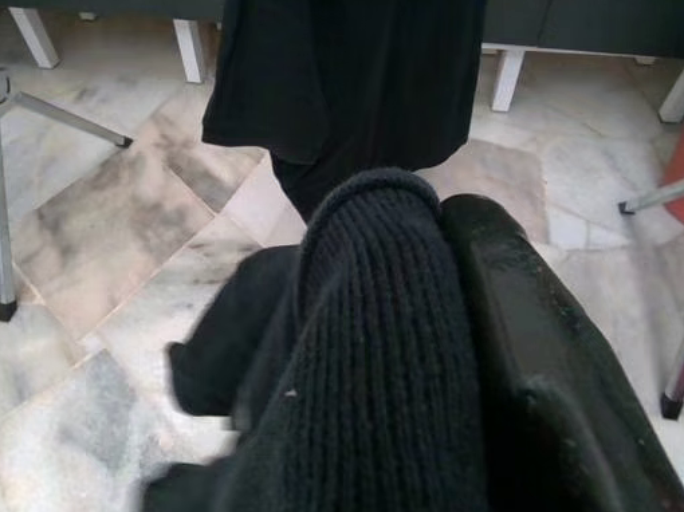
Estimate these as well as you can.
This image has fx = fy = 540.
Input: How long would a straight line from the point at [661, 392] to the point at [146, 381] be?
(a) 48.4 cm
(b) 78.2 cm
(c) 30.0 cm
Output: b
Input: Depth-wise, the point at [183, 146] or the point at [594, 330]: which comes first?
(a) the point at [183, 146]
(b) the point at [594, 330]
Output: b
Input: Along the viewing direction, how far away is the point at [146, 381]?
(a) 84.4 cm
(b) 128.9 cm
Output: a
Input: Work out how far the point at [496, 170] is from the point at [122, 308].
(a) 37.1 cm
(b) 75.3 cm
Output: b
